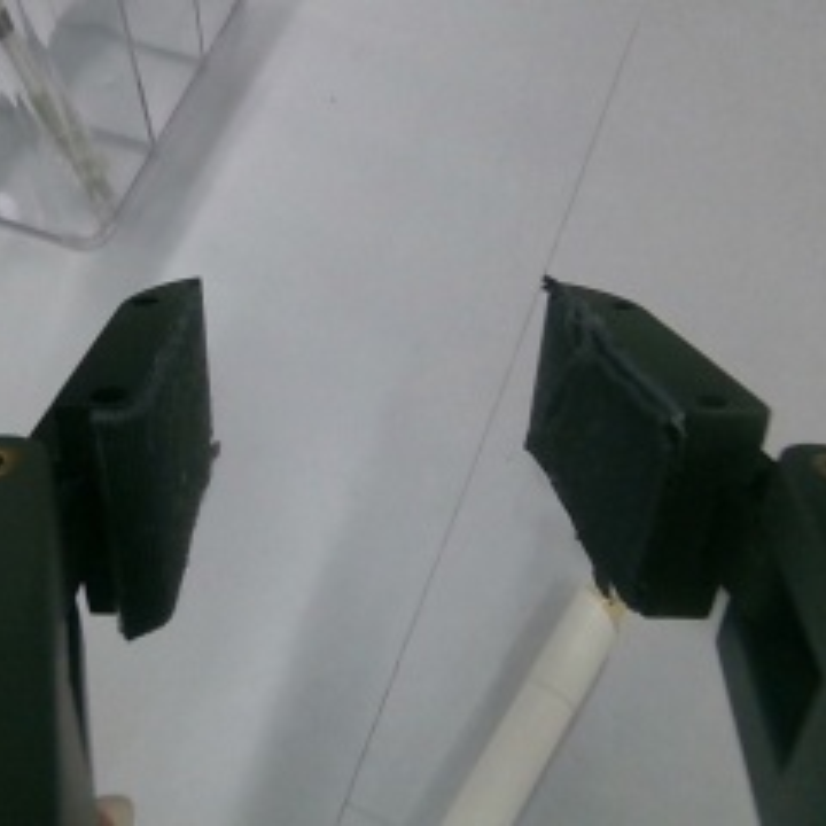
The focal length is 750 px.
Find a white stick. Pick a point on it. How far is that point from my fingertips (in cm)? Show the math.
Where the fingertips would meet: pixel (356, 380), depth ≈ 10.8 cm
White stick: pixel (514, 762), depth ≈ 16.9 cm
Ahead = object depth - fingertip depth = 16.9 - 10.8 = 6.1 cm
Right of the fingertips ≈ 3.9 cm
Down from the fingertips ≈ 8.4 cm
Total distance = √(ahead² + right² + down²) = √(6.1² + 3.9² + 8.4²) = 11.1 cm
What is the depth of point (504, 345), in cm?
21.8
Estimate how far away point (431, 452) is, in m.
0.204
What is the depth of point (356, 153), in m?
0.246
